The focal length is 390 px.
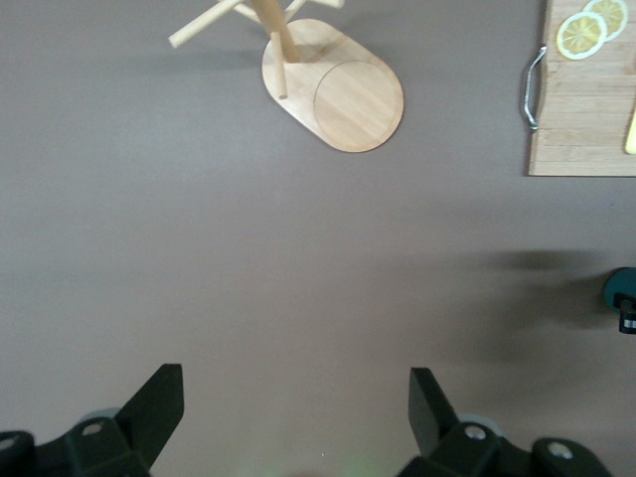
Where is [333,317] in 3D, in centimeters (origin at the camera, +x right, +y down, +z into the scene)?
(2.0, 12.2, 62.9)

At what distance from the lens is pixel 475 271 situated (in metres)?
0.602

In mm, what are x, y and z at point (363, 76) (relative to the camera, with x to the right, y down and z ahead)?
(60, -238, 547)

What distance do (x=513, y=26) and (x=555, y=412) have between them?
60.9 centimetres

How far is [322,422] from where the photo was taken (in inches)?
26.28

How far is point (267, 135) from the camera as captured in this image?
57.9cm

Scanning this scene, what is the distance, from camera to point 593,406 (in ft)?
2.080

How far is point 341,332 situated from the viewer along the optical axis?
2.077 feet

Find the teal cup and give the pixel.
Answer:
(622, 288)

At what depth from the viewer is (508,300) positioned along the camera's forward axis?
1.993 ft

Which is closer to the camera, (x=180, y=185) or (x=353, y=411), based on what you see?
(x=180, y=185)

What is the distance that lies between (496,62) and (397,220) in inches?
10.35

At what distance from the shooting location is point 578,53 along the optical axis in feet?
1.690

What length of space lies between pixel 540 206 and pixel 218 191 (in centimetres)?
49.2

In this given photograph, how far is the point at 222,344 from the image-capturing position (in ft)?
2.129

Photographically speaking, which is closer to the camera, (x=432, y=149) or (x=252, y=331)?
(x=432, y=149)

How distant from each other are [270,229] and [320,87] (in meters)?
0.223
